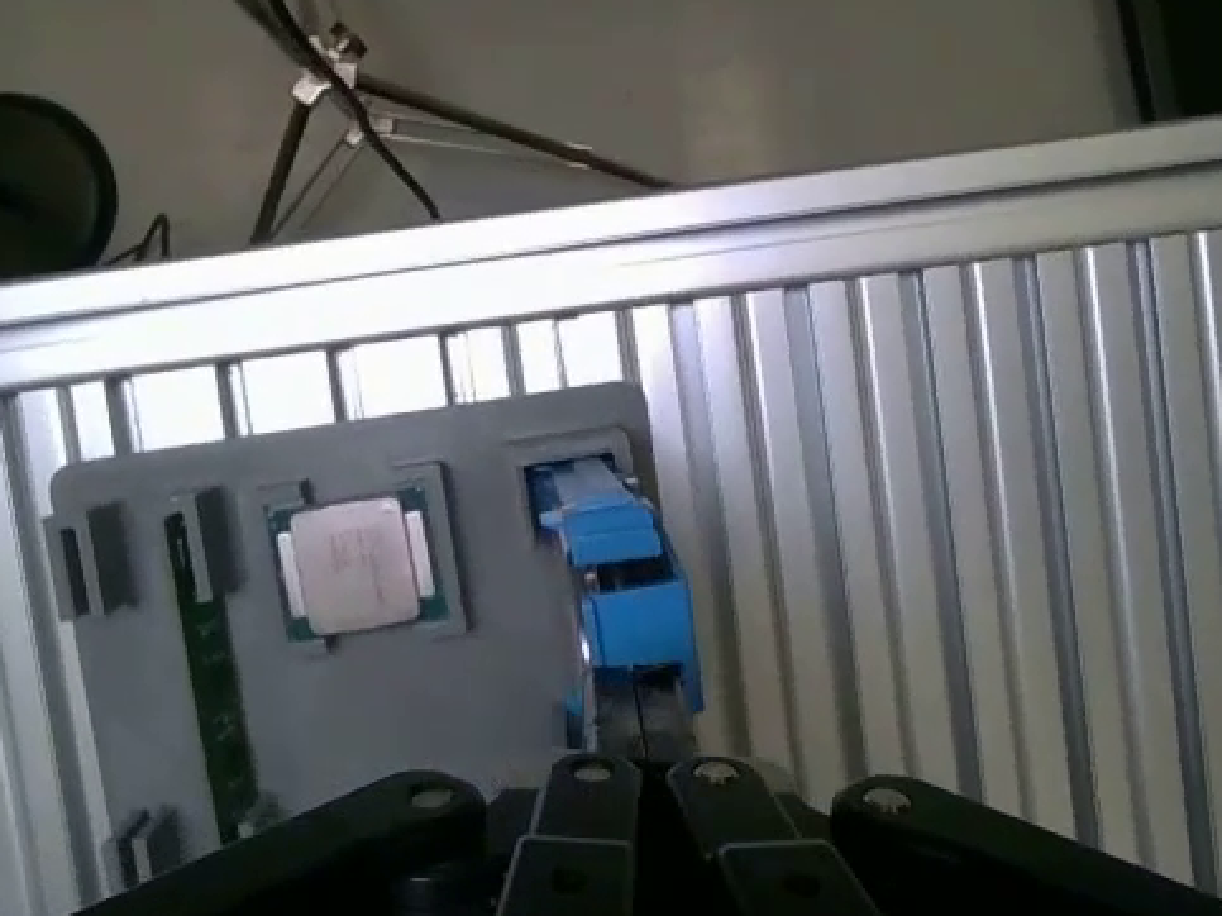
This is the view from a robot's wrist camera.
[request] If the blue bracket is ranked as more distant from the camera than the square silver processor chip at (352, 545), is that ranking correct or wrong?
[reply] wrong
[request] Were the wrist camera rolled upside down about its lens axis, would the blue bracket show up to the right or left of the square silver processor chip at (352, 545)?
[reply] left
[request] Suppose the blue bracket slid a tiny bit left within the picture. Would its on-screen distance from the square silver processor chip at (352, 545) grow?
[reply] no
[request] If you ran a tape measure from the lens to each object, which of the blue bracket or the square silver processor chip at (352, 545) would give the larger reading?
[reply] the square silver processor chip
